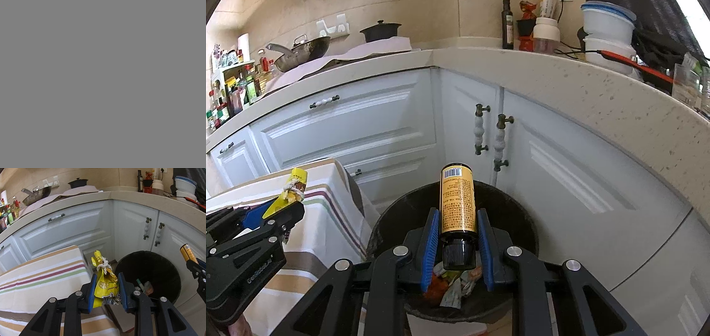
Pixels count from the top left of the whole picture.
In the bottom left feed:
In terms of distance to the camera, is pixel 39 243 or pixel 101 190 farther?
pixel 101 190

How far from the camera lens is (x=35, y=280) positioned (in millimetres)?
218

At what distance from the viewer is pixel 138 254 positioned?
14.70 inches

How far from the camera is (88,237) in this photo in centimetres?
69.6

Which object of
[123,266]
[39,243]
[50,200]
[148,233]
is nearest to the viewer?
[123,266]

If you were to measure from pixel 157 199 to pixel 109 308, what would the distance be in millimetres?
588

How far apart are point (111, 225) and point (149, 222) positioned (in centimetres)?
38.8

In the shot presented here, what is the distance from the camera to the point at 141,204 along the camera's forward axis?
35.2 cm

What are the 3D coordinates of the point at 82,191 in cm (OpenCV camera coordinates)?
(-15.4, -43.3, 52.7)

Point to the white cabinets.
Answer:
(65,232)

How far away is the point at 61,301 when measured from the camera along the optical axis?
0.068 meters

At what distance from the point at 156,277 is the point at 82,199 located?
0.622 meters

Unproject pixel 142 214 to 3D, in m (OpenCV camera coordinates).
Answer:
(0.199, -0.194, 0.396)

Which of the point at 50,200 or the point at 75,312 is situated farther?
the point at 50,200

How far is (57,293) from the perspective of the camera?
18.5 centimetres

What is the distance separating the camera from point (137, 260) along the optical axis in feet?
1.268

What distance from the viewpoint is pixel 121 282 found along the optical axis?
0.094m

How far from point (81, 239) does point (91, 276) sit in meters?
0.494
